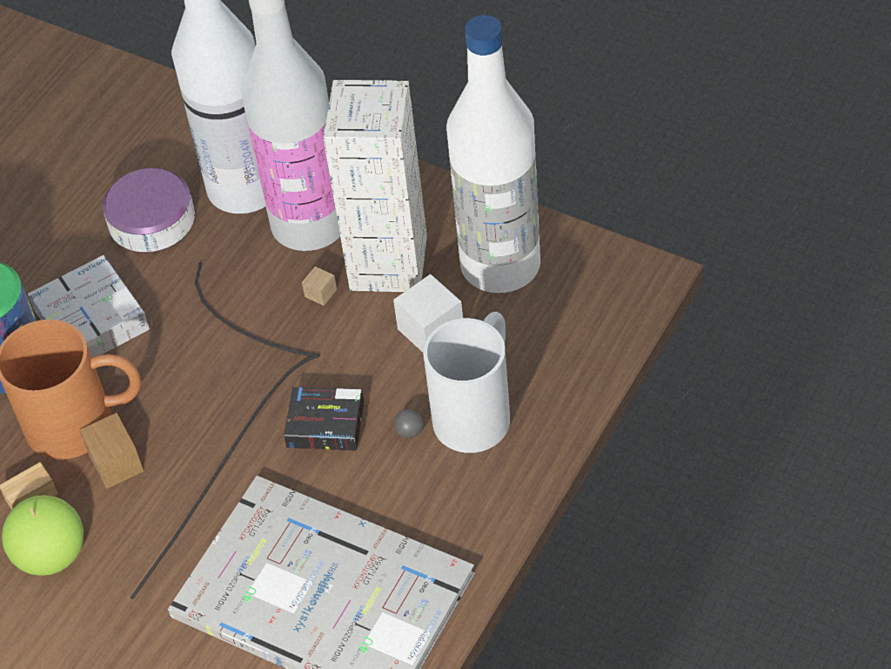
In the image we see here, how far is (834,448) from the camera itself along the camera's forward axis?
8.724ft

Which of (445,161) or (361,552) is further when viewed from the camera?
(445,161)

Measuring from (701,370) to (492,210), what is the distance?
112.5cm

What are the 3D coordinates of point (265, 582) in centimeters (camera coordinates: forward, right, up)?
(159.6, -15.0, -20.7)

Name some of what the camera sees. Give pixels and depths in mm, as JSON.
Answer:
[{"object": "block", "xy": [319, 286], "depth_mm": 1776}]

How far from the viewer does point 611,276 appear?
178.7 centimetres

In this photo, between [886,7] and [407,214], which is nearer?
[407,214]

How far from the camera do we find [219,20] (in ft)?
5.576

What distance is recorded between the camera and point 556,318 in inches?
69.36

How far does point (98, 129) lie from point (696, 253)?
1194 mm

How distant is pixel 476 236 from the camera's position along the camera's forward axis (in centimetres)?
172.8

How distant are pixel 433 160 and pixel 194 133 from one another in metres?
1.263

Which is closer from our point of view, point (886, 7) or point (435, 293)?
point (435, 293)

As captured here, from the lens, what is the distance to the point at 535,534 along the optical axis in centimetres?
162.3

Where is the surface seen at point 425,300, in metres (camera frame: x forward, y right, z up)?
(1.729, -0.019, 0.030)

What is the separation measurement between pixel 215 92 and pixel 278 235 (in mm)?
165

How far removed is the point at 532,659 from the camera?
2.493 meters

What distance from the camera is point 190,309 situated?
5.900 feet
